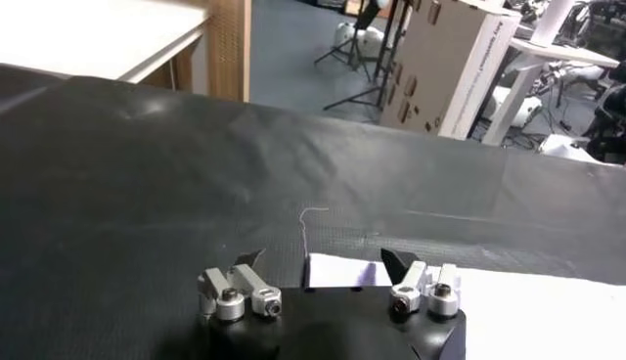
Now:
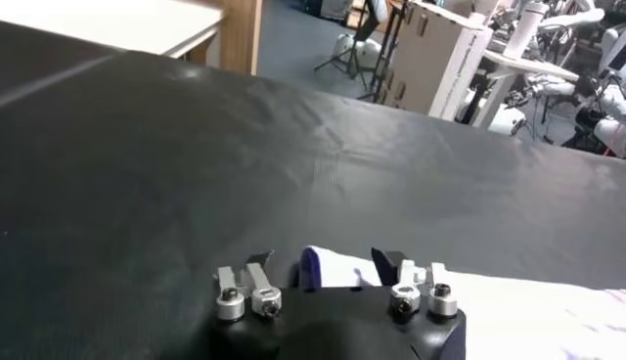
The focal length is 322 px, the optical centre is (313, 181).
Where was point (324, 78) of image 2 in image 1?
[324, 72]
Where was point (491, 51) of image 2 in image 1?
[517, 39]
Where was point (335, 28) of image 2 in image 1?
[333, 17]
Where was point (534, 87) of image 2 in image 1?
[556, 73]
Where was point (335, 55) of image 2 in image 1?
[336, 46]
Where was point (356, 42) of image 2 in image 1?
[357, 31]
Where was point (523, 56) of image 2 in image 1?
[553, 42]
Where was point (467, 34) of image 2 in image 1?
[491, 21]
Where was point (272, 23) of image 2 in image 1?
[268, 15]
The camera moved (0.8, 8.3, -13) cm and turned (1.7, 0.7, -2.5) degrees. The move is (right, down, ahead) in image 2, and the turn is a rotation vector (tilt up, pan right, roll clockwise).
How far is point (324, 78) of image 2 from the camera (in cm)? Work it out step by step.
In image 1: (324, 72)
Lens distortion: small
Corrected for the turn = (324, 72) rotated by (-1.7, -0.7, 2.5) degrees = (324, 83)
Shift in y = 83 − 78 = 5 px, too small to triangulate
Depth ≈ 311.8 cm
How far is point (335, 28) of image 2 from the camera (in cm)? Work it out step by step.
In image 1: (333, 17)
Lens distortion: small
Corrected for the turn = (333, 17) rotated by (-1.7, -0.7, 2.5) degrees = (336, 30)
Shift in y = 30 − 28 = 2 px, too small to triangulate
Depth ≈ 517.9 cm
